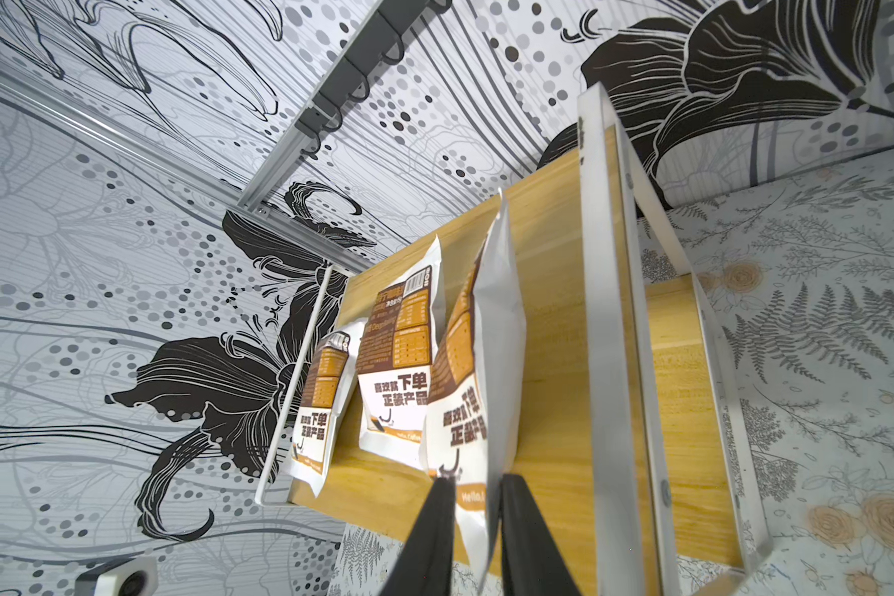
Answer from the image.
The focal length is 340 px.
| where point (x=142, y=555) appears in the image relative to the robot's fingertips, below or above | Below. |
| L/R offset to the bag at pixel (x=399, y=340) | Left by 4.6 centimeters. |
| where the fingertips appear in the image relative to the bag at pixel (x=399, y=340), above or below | Below. |
